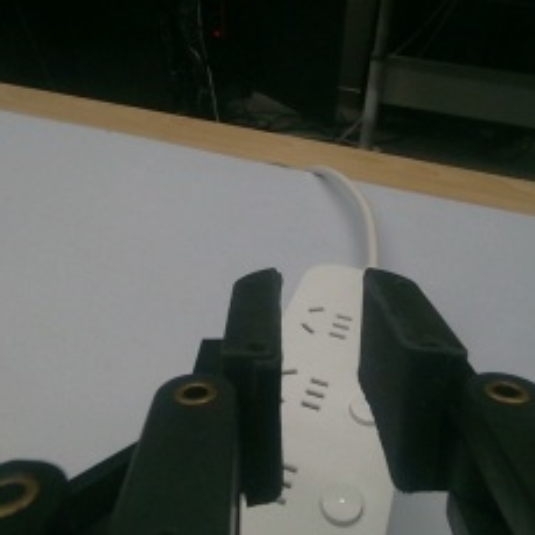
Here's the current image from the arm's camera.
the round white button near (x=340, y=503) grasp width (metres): 0.014
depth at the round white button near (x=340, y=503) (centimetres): 17.1
